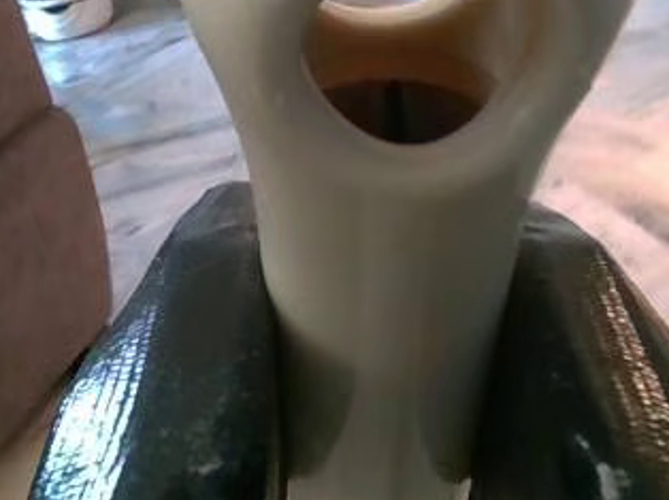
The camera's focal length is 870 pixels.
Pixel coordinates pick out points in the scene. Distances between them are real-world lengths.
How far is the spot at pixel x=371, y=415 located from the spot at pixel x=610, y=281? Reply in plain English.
Just about 0.9 inches.
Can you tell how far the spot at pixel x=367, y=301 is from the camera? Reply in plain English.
Looks like 2.6 inches.
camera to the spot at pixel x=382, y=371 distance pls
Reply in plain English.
The camera is 2.8 inches from the spot at pixel x=382, y=371.
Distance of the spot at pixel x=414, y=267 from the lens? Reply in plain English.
I'd say 2.5 inches.
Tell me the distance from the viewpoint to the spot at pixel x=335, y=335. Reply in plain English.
Estimated at 2.7 inches.
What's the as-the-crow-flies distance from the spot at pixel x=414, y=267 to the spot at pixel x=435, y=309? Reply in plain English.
Straight line: 0.2 inches.
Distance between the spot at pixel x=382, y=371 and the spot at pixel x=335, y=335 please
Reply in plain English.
Looks like 0.2 inches.
